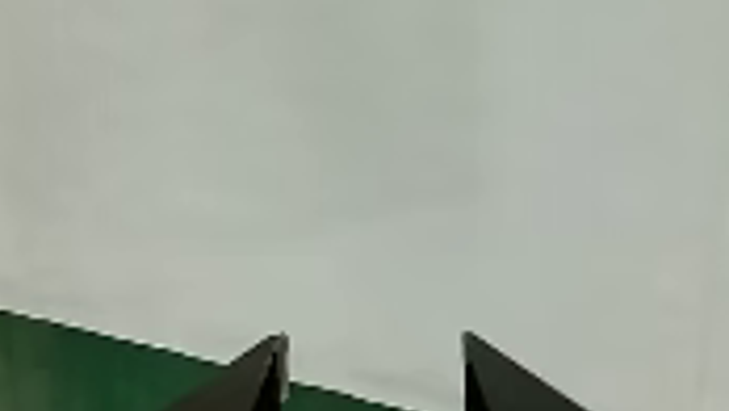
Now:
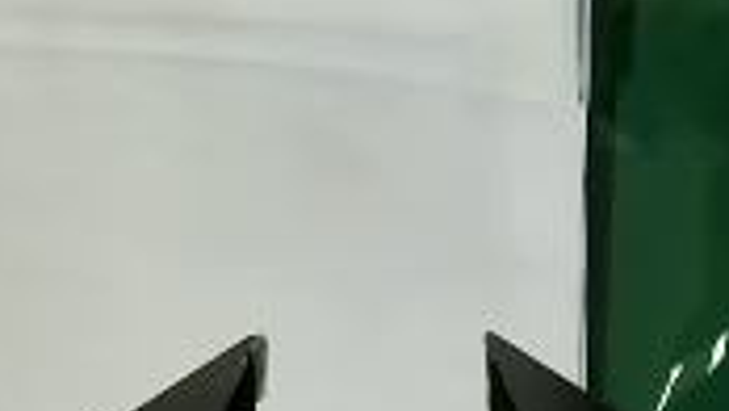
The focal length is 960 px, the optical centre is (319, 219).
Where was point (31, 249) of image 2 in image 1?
[68, 22]
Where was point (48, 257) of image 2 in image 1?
[85, 30]
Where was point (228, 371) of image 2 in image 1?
on the gripper
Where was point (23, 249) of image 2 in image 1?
[59, 22]
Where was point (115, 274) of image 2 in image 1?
[152, 44]
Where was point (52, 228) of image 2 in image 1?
out of view
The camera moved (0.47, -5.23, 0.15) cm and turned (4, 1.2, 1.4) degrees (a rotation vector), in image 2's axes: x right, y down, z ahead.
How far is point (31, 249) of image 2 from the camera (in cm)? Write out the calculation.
In image 1: (68, 22)
Lens distortion: small
Corrected for the turn = (68, 22) rotated by (-4, -1.2, -1.4) degrees = (46, 96)
Parallax in y = 96 - 249 = -153 px
Pixels from centre = 96 - 219 = -123 px
Depth = (focal length * move down - pixels from centre * move ahead) / parallax = (960 * (-5.23) - (-123) * 0.15) / (-153) = (-5020.8 - (-18.45)) / (-153) = -5002.35 / (-153) = 32.7 cm
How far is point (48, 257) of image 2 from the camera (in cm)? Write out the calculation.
In image 1: (85, 30)
Lens distortion: small
Corrected for the turn = (85, 30) rotated by (-4, -1.2, -1.4) degrees = (63, 104)
Parallax in y = 104 - 257 = -153 px
Pixels from centre = 104 - 219 = -115 px
Depth = (focal length * move down - pixels from centre * move ahead) / parallax = (960 * (-5.23) - (-115) * 0.15) / (-153) = (-5020.8 - (-17.25)) / (-153) = -5003.55 / (-153) = 32.7 cm
